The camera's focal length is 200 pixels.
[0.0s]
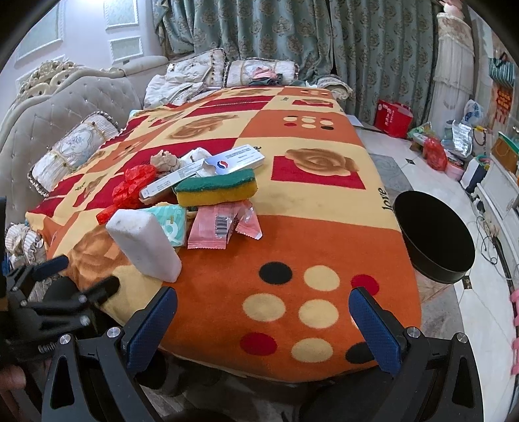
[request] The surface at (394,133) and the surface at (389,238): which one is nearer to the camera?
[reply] The surface at (389,238) is the nearer one.
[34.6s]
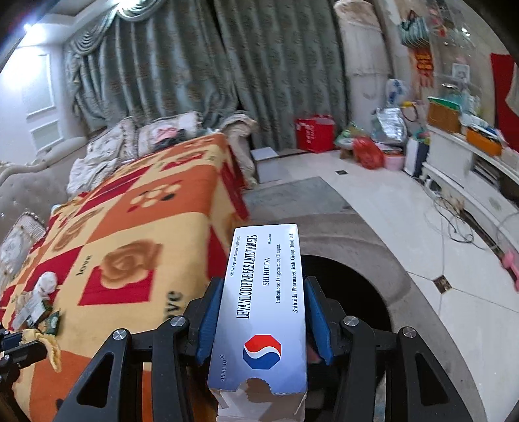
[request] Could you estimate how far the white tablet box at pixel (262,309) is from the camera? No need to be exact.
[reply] Its depth is about 0.09 meters.
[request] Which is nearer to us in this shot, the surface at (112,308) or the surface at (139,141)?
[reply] The surface at (112,308) is closer to the camera.
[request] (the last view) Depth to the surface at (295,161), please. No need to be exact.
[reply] It's roughly 1.84 meters from the lens.
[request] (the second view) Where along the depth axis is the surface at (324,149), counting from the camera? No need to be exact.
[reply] I'd say 1.97 meters.
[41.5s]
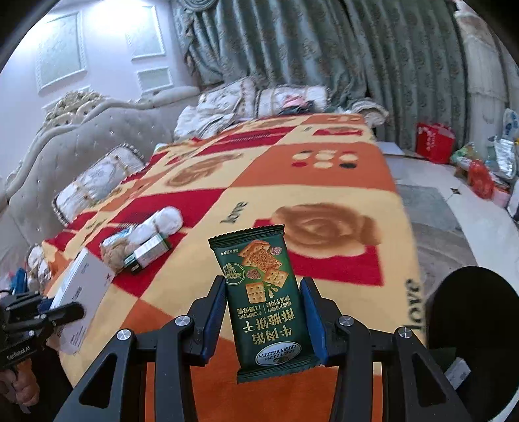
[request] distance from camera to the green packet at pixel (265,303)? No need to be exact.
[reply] Roughly 0.10 meters.
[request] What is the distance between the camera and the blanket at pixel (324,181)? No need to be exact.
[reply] Somewhere near 0.34 meters.
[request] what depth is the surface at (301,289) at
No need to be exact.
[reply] It's about 0.11 meters away.
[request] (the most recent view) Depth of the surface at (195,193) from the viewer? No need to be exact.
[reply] 0.41 meters or so.
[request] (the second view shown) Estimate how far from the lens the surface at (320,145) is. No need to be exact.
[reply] The camera is 1.94 meters from the surface at (320,145).
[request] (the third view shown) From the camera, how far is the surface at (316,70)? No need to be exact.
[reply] Depth: 1.45 meters.
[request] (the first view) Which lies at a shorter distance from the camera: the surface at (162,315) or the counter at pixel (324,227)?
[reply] That's the surface at (162,315).
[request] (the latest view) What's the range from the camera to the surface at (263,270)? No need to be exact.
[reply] Depth: 0.11 meters.
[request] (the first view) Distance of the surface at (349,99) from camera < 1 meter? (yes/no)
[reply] no
